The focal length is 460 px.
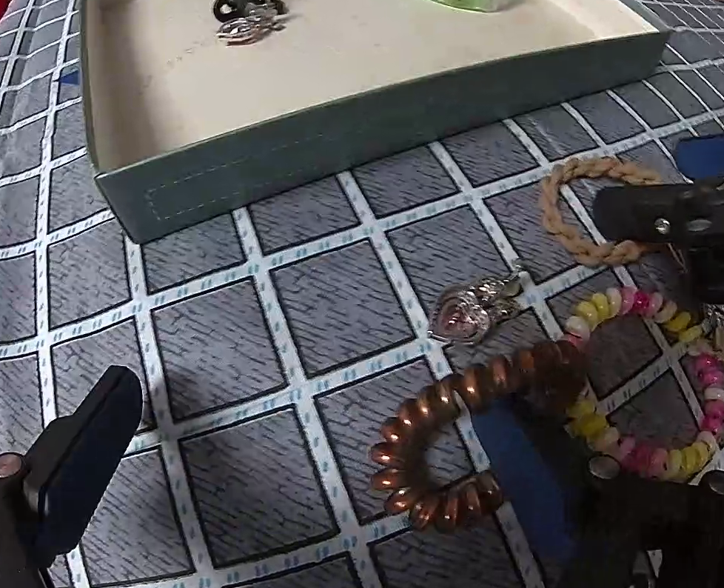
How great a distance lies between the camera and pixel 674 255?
0.151 meters

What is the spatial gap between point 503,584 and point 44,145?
0.795 feet

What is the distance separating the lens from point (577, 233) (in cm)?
15.1

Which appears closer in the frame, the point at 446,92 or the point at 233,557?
the point at 233,557

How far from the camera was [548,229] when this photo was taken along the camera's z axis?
0.501ft

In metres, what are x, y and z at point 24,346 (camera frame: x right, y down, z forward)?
(-0.112, 0.021, 0.122)

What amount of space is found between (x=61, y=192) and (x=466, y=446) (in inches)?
6.86

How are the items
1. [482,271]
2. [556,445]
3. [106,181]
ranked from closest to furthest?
[556,445] < [106,181] < [482,271]

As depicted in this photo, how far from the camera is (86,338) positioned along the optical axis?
126 mm

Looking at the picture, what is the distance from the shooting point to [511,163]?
0.548ft

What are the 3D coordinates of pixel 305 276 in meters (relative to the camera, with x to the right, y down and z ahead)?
(-0.017, -0.005, 0.140)

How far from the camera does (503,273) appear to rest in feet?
0.471

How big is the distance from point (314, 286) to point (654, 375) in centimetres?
11.8

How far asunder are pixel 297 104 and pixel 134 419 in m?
0.135

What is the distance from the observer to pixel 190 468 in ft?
0.364

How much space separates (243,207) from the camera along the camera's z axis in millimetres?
151

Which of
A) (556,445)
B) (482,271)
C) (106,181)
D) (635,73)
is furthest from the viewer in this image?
(635,73)

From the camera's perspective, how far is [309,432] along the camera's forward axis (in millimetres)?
118

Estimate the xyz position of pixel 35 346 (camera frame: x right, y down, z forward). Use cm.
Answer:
(-10.7, 2.0, 12.3)

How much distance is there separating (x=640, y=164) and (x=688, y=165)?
2.7 cm

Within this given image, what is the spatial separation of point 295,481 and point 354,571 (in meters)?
0.029

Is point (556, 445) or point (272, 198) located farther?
point (272, 198)

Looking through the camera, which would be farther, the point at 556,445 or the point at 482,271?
the point at 482,271
